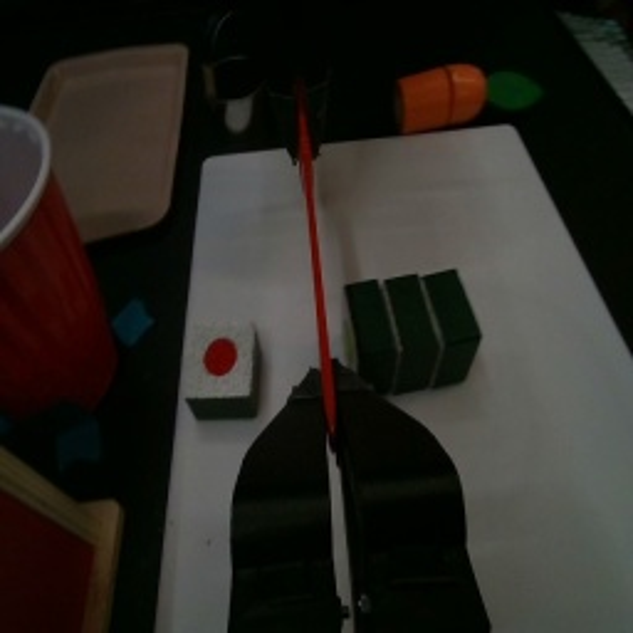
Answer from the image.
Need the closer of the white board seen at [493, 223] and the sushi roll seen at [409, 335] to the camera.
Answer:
The sushi roll.
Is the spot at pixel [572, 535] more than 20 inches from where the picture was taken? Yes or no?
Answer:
No.
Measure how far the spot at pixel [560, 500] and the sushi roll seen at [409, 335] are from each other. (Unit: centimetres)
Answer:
Approximately 9.5 centimetres.
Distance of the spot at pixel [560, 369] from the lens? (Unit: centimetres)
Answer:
Approximately 21.6 centimetres.
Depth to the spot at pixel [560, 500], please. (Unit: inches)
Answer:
Approximately 7.3 inches.
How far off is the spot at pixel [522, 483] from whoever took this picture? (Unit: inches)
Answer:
Approximately 7.4 inches.
